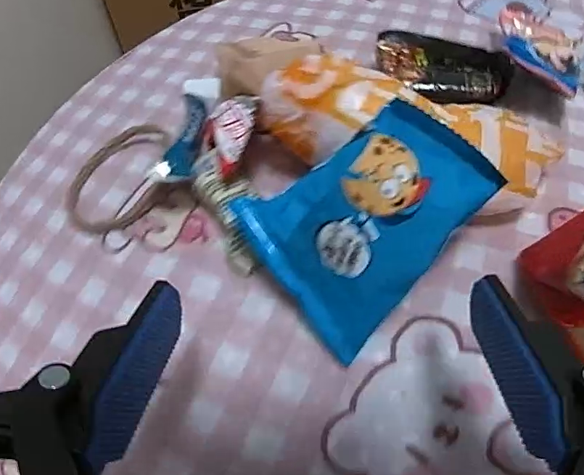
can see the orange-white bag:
Yes
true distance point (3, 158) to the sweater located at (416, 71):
No sweater visible
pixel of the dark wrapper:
(447, 67)
